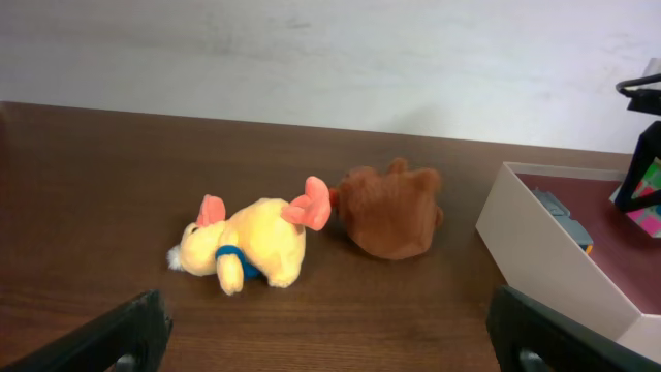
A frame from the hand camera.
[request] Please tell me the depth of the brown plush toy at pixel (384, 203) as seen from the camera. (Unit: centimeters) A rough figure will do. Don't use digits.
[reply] Thirty-three centimetres
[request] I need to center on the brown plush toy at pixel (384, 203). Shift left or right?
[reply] Right
